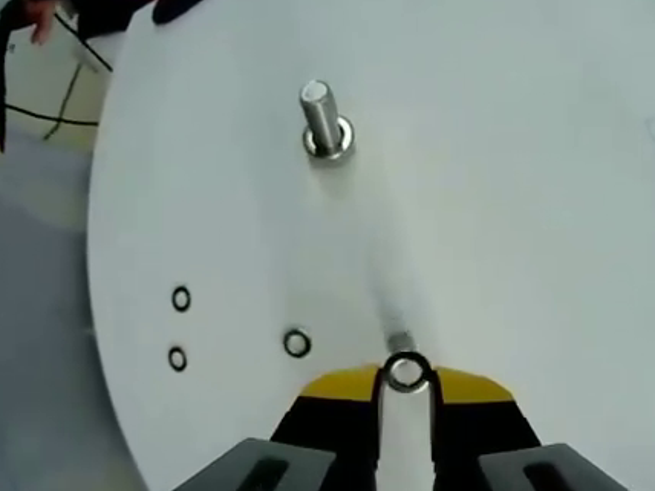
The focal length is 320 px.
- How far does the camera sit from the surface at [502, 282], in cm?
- roughly 18.8 cm
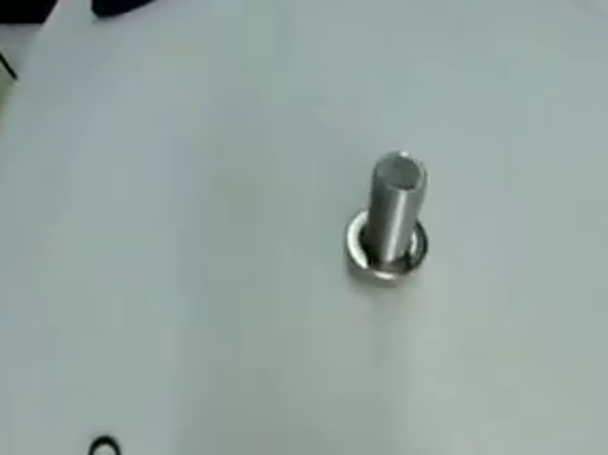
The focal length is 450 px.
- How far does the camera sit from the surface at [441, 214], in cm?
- roughly 21.8 cm
